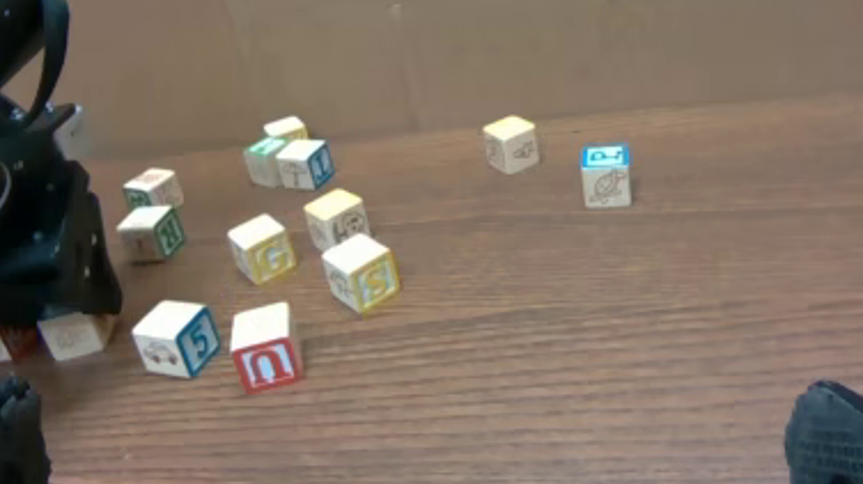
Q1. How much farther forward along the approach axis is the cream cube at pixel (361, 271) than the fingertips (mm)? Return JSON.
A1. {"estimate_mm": 283}

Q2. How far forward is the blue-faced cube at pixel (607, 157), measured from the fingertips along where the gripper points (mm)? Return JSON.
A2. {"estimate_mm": 365}

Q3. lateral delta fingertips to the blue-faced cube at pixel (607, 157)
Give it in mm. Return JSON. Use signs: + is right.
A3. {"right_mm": 109}

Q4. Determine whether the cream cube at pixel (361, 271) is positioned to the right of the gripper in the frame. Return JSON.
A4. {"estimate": false}

